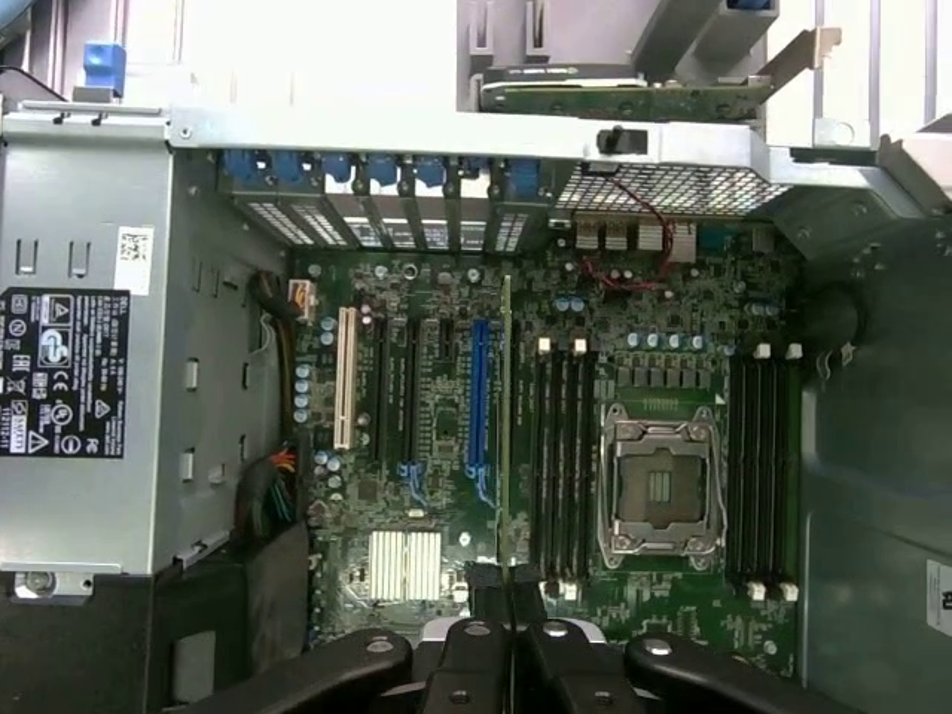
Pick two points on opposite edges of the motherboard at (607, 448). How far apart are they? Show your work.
Actual size ≈ 30.3 cm
Opposite edges: (317, 445), (797, 450)
Size in pixels = √((797 − 317)² + (450 − 445)²) = 480 px
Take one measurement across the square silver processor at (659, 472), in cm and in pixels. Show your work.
Actual size ≈ 8.3 cm
Opposite edges: (659, 421), (659, 554)
Size in pixels = 554 − 421 = 133 px
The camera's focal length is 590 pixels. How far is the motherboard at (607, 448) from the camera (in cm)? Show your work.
Distance = focal length × actual size / size in pixels = 590 × 30.3 / 480 = 37.2 cm
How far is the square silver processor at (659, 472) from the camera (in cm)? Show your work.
Distance = focal length × actual size / size in pixels = 590 × 8.3 / 133 = 36.8 cm
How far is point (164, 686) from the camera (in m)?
0.227
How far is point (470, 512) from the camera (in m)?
0.366
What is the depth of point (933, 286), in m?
0.267
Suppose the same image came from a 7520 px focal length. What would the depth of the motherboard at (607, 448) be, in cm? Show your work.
Distance = focal length × actual size / size in pixels = 7520 × 30.3 / 480 = 474.7 cm
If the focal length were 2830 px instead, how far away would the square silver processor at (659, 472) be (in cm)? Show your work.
Distance = focal length × actual size / size in pixels = 2830 × 8.3 / 133 = 176.6 cm
